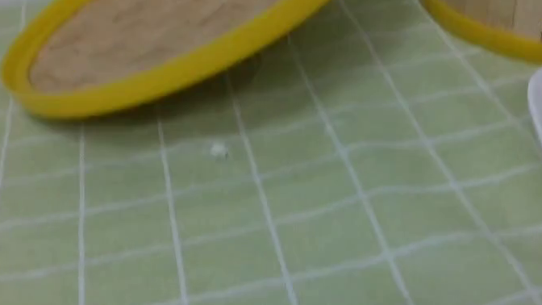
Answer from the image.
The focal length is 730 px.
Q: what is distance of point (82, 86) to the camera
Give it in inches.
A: From where the picture was taken, point (82, 86) is about 17.7 inches away.
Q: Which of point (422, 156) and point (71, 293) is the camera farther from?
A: Between point (71, 293) and point (422, 156), the one that lies farther from the camera is point (422, 156).
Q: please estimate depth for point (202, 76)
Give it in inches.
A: The scene depth at point (202, 76) is 14.9 inches.
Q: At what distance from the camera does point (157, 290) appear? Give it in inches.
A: The distance between the lens and point (157, 290) is 13.0 inches.
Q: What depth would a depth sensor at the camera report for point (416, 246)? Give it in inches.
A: Point (416, 246) lies at roughly 13.2 inches from the camera.
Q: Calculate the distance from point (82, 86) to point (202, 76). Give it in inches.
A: The actual distance between point (82, 86) and point (202, 76) is close to 4.2 inches.
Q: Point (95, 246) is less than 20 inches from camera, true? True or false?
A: True.
